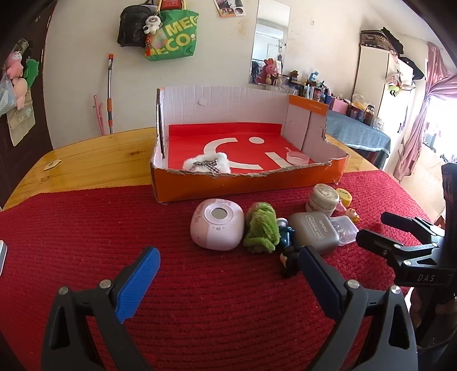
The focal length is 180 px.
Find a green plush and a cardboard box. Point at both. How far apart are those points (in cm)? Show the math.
Green plush: at (262, 237), depth ≈ 13.1 cm
Cardboard box: at (302, 118), depth ≈ 31.3 cm
Gap across the image ≈ 23.3 cm
Depth gap = 31.3 − 13.1 = 18.2 cm
Straight-line distance = √(gap across the image² + depth gap²) = √(23.3² + 18.2²) = 29.6 cm
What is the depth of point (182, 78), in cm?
100.8
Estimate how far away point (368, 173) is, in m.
0.313
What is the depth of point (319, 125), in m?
0.275
